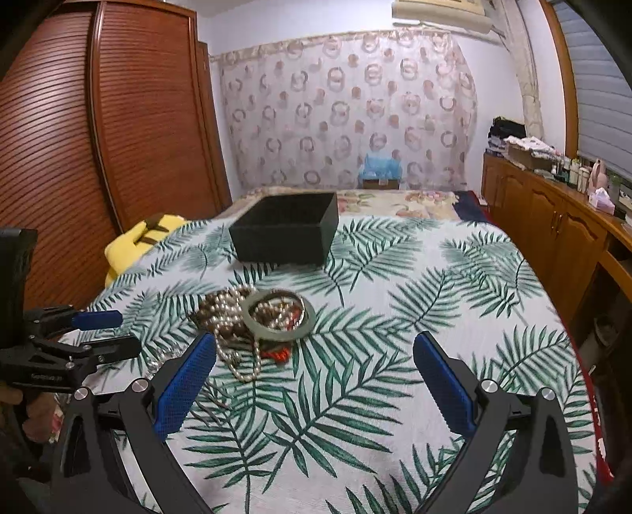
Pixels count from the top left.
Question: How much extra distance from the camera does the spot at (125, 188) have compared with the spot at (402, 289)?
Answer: ~48.9cm

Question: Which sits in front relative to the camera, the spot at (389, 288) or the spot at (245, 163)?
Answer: the spot at (389, 288)

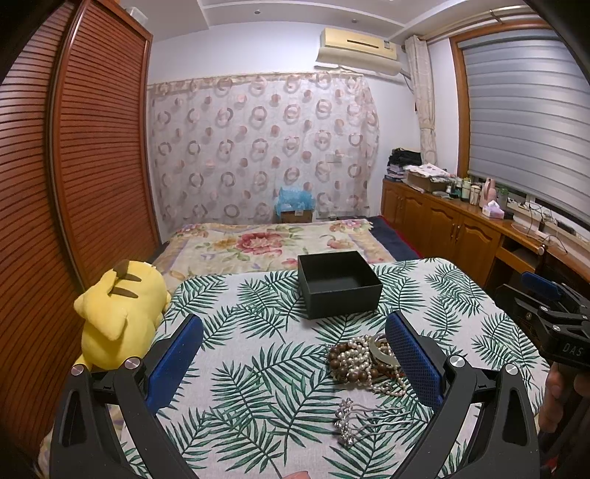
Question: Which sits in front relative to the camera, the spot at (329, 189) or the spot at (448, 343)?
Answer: the spot at (448, 343)

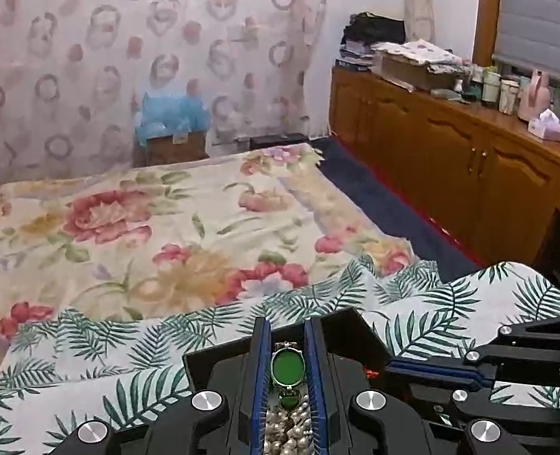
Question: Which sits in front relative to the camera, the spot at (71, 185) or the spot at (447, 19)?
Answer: the spot at (71, 185)

